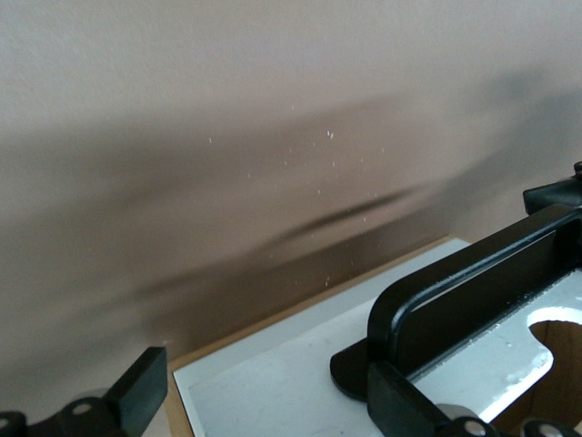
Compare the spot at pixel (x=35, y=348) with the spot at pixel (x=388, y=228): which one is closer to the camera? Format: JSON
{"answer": "spot at pixel (x=35, y=348)"}
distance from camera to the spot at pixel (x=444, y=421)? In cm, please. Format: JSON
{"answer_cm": 9.7}
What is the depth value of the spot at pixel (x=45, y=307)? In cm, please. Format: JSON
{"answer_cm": 21.8}
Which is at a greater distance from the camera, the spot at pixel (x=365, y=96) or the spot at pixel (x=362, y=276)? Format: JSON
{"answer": "spot at pixel (x=362, y=276)"}
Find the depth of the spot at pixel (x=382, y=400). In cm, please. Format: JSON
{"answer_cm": 13.1}
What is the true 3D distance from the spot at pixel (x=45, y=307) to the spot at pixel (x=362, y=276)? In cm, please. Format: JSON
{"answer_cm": 27.5}
